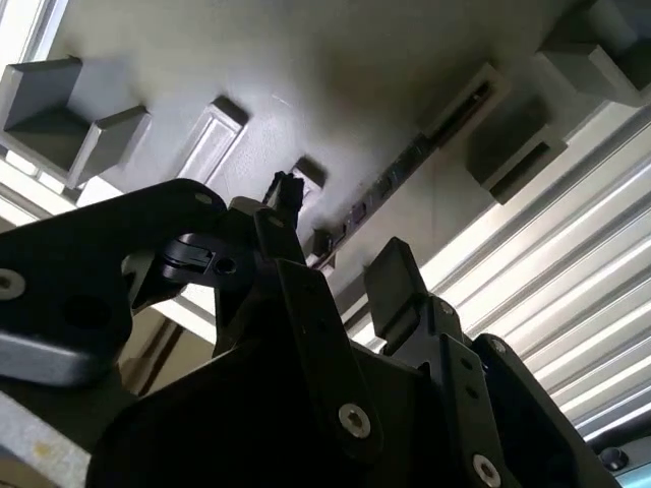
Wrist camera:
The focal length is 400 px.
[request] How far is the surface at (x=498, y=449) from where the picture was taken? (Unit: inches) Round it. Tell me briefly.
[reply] Looking through the camera, the surface at (x=498, y=449) is about 3 inches away.
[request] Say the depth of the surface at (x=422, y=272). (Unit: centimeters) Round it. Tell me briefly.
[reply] From where the picture was taken, the surface at (x=422, y=272) is about 23 centimeters away.
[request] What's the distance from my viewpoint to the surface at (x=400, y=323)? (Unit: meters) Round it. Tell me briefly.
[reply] The camera sees the surface at (x=400, y=323) at a depth of 0.12 meters.
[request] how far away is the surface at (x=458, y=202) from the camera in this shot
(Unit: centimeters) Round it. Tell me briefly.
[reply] From where the picture was taken, the surface at (x=458, y=202) is about 20 centimeters away.
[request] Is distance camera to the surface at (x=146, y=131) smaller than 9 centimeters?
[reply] no
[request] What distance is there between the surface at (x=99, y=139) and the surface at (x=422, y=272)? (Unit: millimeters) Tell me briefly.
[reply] The surface at (x=422, y=272) lies at a distance from the surface at (x=99, y=139) of about 175 millimeters.
